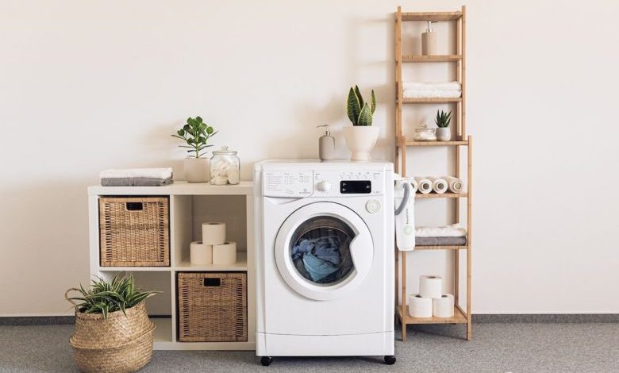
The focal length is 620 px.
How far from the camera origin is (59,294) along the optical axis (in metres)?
3.30

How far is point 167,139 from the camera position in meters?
3.24

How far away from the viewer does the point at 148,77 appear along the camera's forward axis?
3219 mm

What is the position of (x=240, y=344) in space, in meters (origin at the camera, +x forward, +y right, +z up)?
(2.87, -0.32, -0.73)

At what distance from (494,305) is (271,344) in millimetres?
1294

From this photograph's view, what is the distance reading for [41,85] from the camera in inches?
127

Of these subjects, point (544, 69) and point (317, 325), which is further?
point (544, 69)

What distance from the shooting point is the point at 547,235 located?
128 inches

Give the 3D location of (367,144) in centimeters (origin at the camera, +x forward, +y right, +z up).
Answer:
(303, 28, 21)

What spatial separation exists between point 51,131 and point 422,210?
2.00 m

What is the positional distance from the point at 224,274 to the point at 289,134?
2.71 ft

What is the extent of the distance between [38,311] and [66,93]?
117 cm

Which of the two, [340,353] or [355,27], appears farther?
[355,27]

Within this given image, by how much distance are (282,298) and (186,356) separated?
1.79 ft

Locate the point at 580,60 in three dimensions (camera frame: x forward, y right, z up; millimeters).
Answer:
(3186, 1400, 650)

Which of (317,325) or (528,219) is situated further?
(528,219)

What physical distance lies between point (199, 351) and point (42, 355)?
0.71 metres

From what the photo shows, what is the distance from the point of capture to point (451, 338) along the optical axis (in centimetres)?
302

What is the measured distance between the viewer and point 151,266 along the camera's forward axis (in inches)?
113

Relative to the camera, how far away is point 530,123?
321cm

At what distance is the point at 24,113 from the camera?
3.23 m
